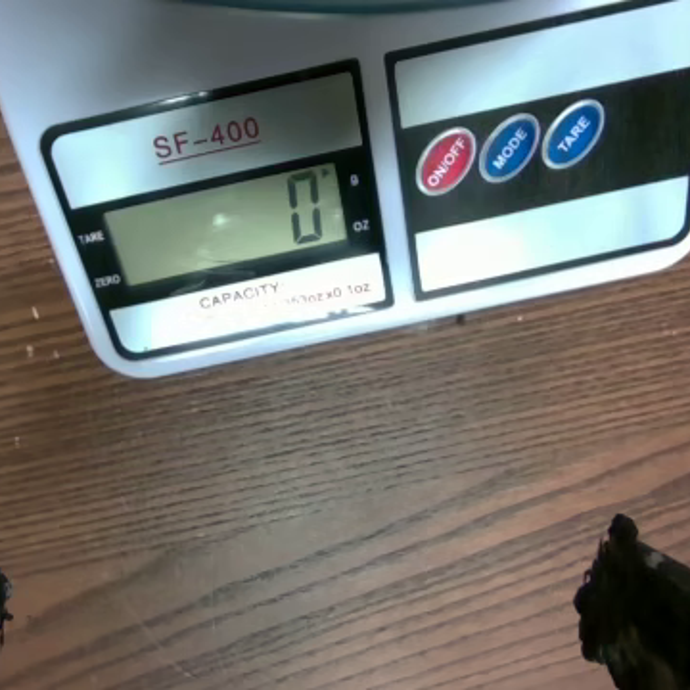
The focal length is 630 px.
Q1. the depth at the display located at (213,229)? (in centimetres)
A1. Approximately 14 cm.

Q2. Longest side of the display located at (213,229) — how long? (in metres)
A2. Approximately 0.05 m.

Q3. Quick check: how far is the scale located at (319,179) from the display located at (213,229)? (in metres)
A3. Approximately 0.03 m.

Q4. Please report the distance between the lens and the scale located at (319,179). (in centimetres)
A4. Approximately 14 cm.

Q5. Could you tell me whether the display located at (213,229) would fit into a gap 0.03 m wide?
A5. Yes.

